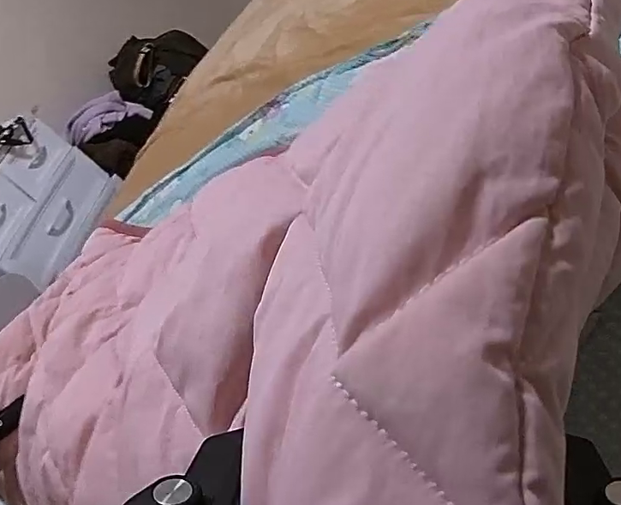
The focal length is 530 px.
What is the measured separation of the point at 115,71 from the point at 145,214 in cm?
189.0

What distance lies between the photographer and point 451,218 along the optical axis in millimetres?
90

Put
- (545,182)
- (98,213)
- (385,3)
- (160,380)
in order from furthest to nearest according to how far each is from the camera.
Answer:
(98,213), (385,3), (160,380), (545,182)

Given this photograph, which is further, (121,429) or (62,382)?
(62,382)

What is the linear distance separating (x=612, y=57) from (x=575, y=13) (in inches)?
0.55

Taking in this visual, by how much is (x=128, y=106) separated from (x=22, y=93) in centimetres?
57.7

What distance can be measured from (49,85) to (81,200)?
79.1 centimetres

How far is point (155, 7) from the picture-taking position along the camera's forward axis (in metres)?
2.738

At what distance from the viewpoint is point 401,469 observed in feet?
0.239

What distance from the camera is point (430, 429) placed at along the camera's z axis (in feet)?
0.238

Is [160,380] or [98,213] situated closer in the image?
[160,380]

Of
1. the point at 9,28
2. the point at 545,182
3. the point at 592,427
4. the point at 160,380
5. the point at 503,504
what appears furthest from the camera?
the point at 9,28

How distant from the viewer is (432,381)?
7.6 centimetres

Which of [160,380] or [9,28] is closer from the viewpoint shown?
[160,380]

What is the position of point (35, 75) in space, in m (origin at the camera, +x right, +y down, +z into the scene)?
(-1.297, -0.801, 2.093)

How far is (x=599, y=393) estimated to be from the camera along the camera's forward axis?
178 millimetres

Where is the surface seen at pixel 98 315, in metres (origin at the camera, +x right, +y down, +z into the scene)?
(-0.150, 0.043, 0.345)

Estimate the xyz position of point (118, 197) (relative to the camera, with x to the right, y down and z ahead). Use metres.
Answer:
(-0.418, -0.117, 1.082)

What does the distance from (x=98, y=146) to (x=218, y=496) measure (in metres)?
2.010

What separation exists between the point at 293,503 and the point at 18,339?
17.78 inches

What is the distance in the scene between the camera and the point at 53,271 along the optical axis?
64.12 inches

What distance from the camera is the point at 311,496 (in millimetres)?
78

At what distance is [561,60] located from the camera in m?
0.092
